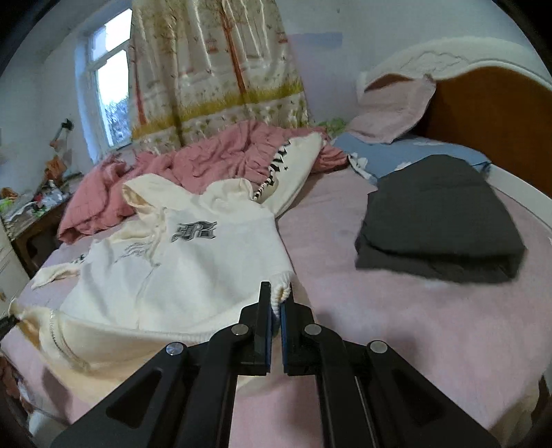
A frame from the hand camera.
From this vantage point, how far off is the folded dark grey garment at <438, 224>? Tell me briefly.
That's 235 mm.
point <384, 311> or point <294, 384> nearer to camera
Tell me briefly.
Going with point <294, 384>.
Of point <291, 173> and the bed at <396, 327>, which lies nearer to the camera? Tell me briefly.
the bed at <396, 327>
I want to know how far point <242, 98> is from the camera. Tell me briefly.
Looks like 1130 mm.
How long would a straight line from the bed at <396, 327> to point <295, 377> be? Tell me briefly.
123 mm
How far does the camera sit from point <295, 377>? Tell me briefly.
Point <295, 377> sits about 175 mm away.
